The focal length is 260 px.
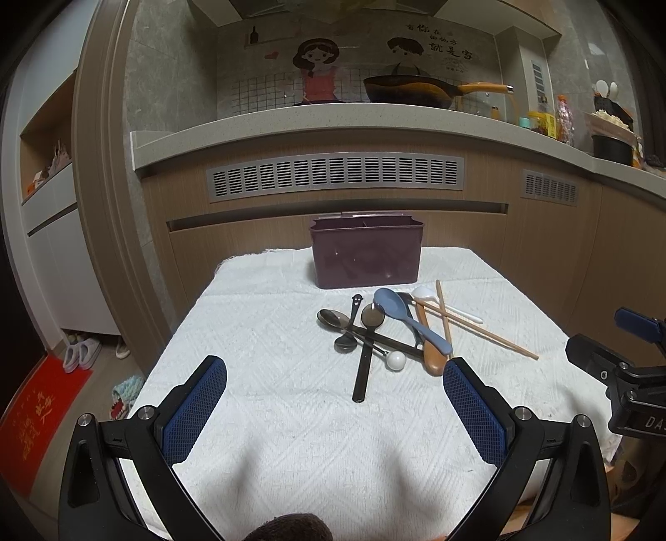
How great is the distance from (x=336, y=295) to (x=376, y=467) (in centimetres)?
27.5

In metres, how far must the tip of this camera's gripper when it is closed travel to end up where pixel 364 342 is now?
0.169

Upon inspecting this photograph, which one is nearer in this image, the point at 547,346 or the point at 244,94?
the point at 547,346

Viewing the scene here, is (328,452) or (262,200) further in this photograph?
(262,200)

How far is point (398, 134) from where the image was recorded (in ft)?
1.518

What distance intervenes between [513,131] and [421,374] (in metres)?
0.584

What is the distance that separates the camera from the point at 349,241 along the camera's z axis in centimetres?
39.0

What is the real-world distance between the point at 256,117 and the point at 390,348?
0.478 metres

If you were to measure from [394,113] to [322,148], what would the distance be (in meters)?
0.166

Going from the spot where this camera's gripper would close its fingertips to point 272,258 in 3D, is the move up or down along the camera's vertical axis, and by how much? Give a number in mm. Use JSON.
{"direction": "up", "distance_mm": 84}

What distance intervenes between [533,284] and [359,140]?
2.206 feet

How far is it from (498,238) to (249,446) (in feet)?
2.239

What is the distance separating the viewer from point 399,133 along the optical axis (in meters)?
0.462

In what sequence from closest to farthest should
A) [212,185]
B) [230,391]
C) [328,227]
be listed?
[230,391]
[328,227]
[212,185]

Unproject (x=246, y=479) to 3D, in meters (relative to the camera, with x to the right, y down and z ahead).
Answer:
(-0.071, 0.160, 0.152)

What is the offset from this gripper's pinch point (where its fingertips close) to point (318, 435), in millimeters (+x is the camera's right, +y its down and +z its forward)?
(-13, 100, 63)

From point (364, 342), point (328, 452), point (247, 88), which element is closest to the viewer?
point (328, 452)

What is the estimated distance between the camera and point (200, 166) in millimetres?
477

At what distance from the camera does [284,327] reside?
338 mm

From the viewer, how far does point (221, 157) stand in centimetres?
47.2

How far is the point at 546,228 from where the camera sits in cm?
54.7

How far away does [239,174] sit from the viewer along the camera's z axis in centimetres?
49.2

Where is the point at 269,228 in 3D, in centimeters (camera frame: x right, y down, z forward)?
(-14.4, -11.7, 55.3)

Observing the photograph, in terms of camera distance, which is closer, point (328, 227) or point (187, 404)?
point (187, 404)

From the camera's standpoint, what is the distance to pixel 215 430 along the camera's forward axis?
0.633 feet

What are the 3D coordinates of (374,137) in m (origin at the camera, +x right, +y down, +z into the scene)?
(0.085, -0.298, 0.466)

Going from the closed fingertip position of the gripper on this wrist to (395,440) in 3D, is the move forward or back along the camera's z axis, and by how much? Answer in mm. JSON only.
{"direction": "forward", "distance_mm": 54}
